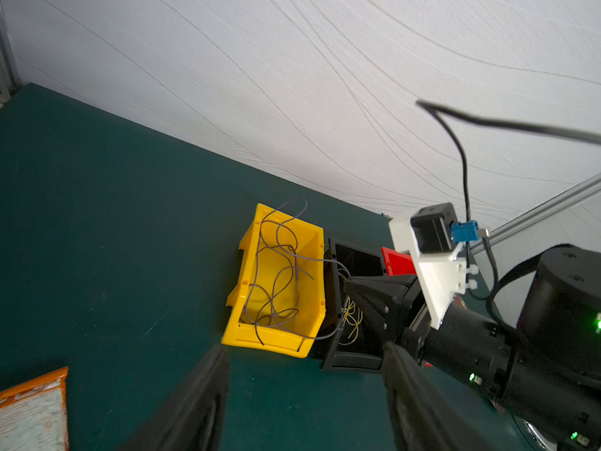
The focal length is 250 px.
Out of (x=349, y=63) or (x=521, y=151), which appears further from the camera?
(x=521, y=151)

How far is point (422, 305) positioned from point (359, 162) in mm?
394

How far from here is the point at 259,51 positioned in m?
0.384

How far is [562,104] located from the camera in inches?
18.50

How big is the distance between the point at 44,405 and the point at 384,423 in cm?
41.3

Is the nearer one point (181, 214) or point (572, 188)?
point (181, 214)

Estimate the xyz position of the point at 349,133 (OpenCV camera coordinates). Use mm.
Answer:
(100, -175, 506)

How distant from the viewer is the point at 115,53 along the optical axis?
37.9cm

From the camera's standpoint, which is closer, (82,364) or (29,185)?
(82,364)

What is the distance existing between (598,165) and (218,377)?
0.937m

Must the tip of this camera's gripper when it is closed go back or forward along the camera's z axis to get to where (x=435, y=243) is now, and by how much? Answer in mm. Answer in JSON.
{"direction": "forward", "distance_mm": 95}

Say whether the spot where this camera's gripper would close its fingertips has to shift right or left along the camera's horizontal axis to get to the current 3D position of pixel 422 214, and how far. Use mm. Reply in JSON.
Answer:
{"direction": "right", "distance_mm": 96}

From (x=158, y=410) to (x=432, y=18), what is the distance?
1.617 feet

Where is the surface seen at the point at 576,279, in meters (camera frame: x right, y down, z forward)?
(0.160, 0.029, 0.144)

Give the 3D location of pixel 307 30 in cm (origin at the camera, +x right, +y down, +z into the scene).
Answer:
(1.1, -26.9, 36.3)

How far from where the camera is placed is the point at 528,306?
6.68 inches

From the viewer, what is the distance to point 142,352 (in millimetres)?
297

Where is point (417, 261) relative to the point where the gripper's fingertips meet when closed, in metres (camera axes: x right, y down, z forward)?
(0.084, -0.023, 0.088)

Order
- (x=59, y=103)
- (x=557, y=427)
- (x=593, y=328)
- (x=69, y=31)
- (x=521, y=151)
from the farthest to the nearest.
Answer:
(x=521, y=151)
(x=59, y=103)
(x=69, y=31)
(x=557, y=427)
(x=593, y=328)

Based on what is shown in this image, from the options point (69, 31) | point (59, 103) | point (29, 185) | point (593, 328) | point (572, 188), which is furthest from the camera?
point (572, 188)

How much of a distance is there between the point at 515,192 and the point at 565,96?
0.274m

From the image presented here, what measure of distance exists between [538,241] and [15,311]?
1087 mm

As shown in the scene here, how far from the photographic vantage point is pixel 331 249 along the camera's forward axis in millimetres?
413

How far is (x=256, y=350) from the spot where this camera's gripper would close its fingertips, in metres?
0.291

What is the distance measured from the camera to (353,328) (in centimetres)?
44.6

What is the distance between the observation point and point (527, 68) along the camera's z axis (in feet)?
1.364

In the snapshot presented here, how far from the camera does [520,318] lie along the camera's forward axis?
7.08 inches
